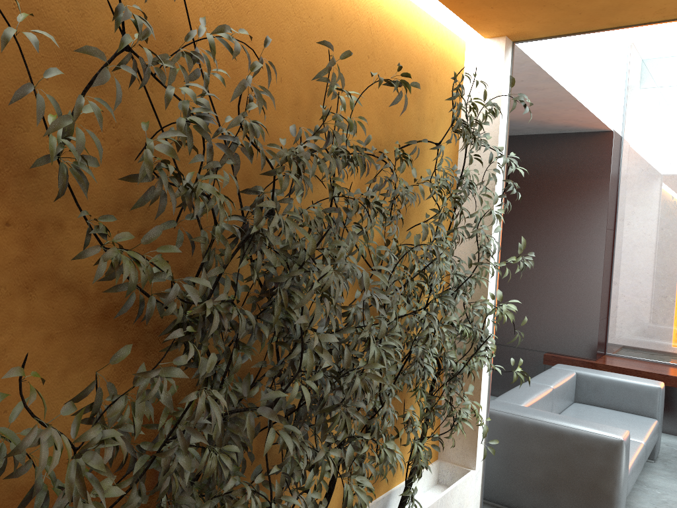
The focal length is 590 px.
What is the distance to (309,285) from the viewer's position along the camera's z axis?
1.88m

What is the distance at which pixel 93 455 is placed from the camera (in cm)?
116

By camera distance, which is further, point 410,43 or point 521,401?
point 521,401

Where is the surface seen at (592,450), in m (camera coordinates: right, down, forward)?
(1.55, 1.20, 3.59)

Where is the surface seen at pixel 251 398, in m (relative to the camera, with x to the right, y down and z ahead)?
(-0.33, 0.55, 2.25)

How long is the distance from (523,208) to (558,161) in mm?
626

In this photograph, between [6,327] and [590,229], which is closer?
[6,327]

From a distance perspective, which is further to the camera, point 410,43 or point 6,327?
point 410,43

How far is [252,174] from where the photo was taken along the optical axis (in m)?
2.17

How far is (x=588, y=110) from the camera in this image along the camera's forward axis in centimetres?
521

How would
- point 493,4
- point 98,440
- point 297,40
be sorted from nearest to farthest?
point 98,440, point 297,40, point 493,4

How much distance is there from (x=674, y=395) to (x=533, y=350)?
1399 millimetres

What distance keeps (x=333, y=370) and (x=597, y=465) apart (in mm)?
2563

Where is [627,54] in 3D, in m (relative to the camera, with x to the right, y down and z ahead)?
(3.16, -2.18, 6.40)

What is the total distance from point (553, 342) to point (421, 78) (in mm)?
4197

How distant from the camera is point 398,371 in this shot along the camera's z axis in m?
2.39

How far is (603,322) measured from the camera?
6338 mm

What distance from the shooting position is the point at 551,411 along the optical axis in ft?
15.3

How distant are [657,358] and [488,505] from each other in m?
3.33

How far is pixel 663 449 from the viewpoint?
5.31m

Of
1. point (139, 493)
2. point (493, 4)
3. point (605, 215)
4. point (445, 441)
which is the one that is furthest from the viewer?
point (605, 215)

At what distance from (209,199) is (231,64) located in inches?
24.2

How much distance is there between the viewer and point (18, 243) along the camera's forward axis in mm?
1494
